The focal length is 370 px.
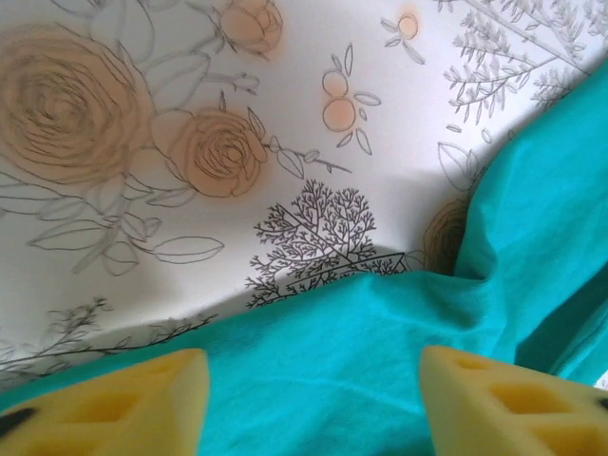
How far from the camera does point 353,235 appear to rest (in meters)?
0.136

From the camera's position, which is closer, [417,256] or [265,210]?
[265,210]

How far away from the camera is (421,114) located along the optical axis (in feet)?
0.459

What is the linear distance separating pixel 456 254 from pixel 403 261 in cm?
2.9

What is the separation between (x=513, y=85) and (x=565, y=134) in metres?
0.034

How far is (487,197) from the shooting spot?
146mm

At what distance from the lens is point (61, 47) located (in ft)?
0.301

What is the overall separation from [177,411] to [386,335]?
0.083 m

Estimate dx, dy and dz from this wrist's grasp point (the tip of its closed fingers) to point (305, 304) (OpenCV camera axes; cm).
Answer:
(-0.2, -0.9, 2.8)

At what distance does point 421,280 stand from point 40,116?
129 millimetres

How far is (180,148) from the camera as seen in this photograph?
0.107 metres

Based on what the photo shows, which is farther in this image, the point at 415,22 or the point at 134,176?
the point at 415,22

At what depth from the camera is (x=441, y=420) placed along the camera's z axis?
8.1 centimetres

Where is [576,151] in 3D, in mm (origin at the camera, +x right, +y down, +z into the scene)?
(124, -36, 169)

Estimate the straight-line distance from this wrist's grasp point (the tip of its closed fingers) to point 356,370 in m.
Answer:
0.048

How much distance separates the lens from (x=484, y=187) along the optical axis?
0.486 ft

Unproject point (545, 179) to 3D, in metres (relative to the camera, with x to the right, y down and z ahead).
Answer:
(0.109, -0.023, 0.167)

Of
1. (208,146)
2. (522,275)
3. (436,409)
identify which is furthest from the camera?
(522,275)

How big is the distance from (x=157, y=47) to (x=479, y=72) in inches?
4.78

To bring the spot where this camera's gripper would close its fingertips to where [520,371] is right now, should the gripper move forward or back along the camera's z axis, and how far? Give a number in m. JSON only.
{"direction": "back", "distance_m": 0.019}

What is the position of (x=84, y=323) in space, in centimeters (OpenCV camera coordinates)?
(-6.3, 2.7, 10.3)

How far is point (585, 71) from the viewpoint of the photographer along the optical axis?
17.5cm

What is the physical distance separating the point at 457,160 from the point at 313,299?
0.274 feet

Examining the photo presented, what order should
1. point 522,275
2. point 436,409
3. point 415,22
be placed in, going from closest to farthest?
point 436,409 < point 415,22 < point 522,275

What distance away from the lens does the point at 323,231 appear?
130mm

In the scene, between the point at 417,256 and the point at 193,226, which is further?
the point at 417,256

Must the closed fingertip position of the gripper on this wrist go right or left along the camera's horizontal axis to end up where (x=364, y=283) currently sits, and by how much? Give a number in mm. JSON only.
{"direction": "right", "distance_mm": 18}
